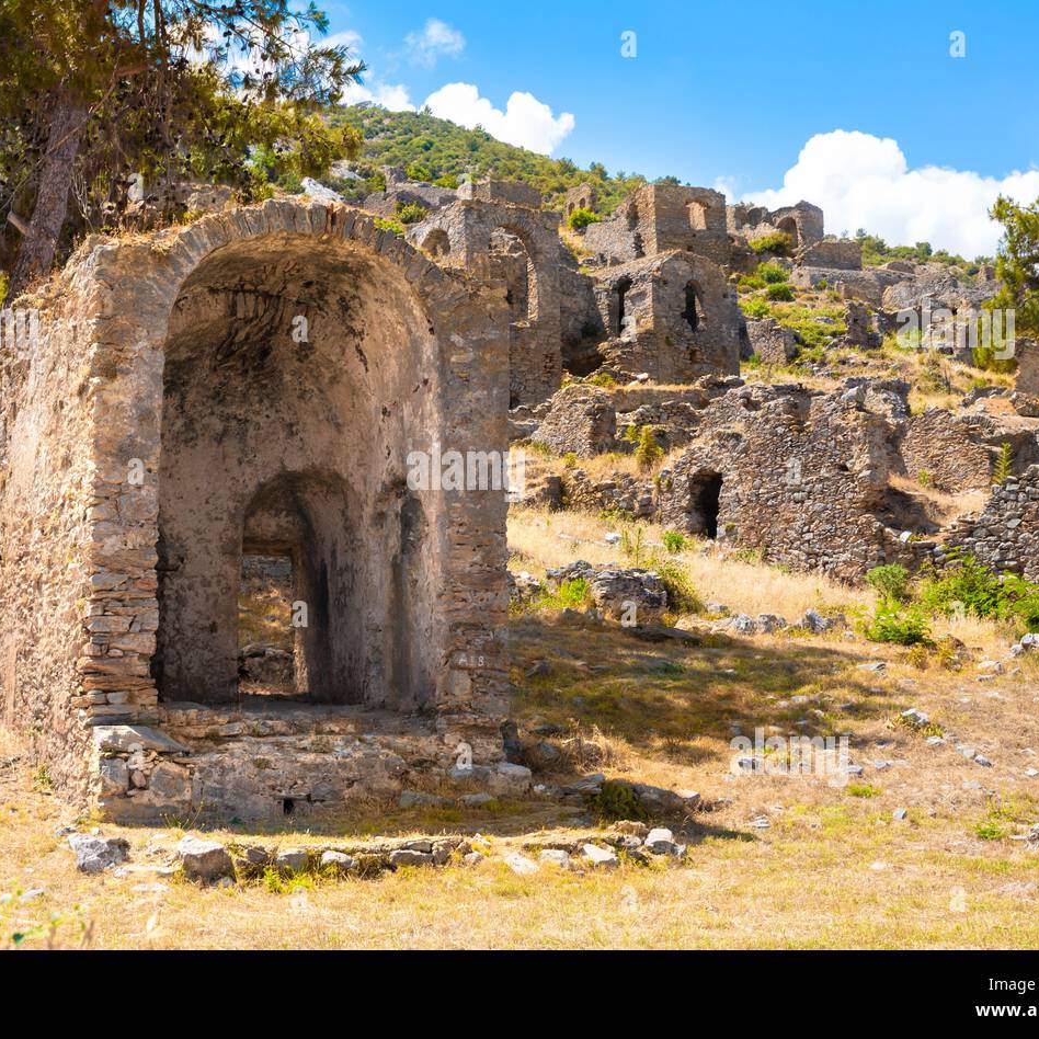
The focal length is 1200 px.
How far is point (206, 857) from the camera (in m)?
7.363
